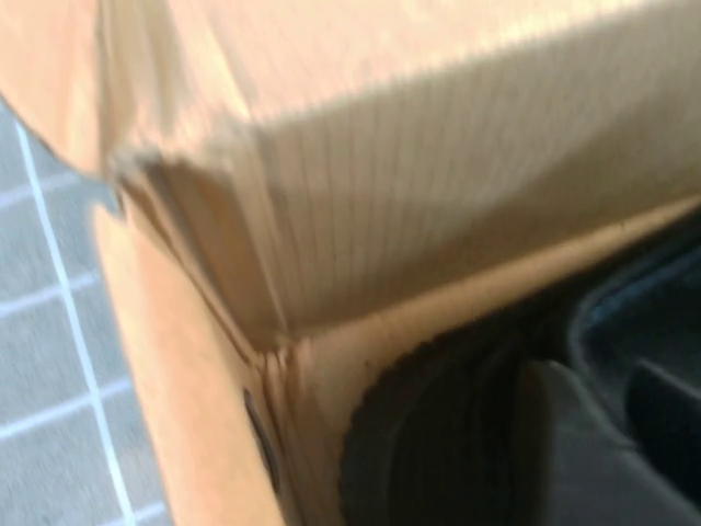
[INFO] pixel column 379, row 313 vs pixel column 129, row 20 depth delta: 10.2 cm.
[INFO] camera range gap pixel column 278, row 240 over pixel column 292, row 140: 2.9 cm.
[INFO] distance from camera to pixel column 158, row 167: 10.5 cm.
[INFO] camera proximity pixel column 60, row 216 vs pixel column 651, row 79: Pixel column 651, row 79.
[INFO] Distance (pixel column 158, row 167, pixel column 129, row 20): 3.0 cm.
